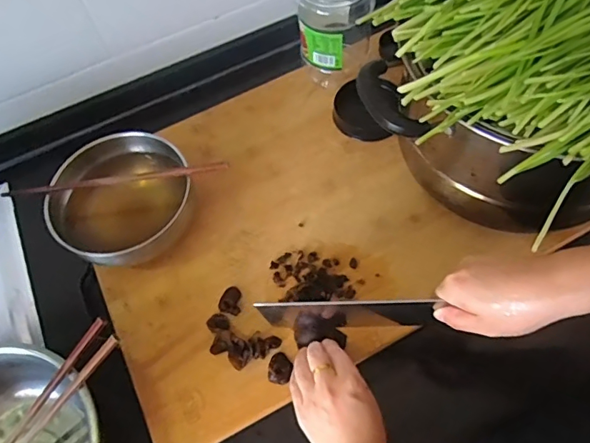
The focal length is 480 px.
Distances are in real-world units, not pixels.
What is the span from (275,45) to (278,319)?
0.42 meters

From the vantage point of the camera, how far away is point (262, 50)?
0.70 meters

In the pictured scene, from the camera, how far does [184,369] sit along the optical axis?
1.583 feet

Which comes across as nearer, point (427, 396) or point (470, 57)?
point (470, 57)

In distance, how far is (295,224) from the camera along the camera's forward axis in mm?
553

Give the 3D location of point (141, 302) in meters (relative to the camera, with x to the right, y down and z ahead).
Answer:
(-0.168, 0.089, 0.524)

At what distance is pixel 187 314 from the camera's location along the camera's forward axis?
512 millimetres

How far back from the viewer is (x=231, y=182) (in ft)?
1.93

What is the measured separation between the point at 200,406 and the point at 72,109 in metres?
0.44

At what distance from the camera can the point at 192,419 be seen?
0.46m

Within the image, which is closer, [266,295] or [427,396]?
[266,295]

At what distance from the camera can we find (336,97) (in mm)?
619

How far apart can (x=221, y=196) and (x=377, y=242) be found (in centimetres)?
19.4

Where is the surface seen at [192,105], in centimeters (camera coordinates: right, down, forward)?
(-15.2, -17.2, 71.3)

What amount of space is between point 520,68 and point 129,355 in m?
0.45

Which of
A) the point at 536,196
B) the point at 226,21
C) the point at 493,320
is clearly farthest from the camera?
the point at 226,21

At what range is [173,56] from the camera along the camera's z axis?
0.67m

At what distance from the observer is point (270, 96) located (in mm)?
655

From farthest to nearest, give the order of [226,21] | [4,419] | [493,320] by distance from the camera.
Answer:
1. [226,21]
2. [4,419]
3. [493,320]

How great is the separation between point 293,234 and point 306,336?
0.12 m

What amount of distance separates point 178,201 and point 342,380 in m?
0.29

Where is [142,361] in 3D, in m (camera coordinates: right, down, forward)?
(-0.157, 0.144, 0.491)

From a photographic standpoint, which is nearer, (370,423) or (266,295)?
(370,423)
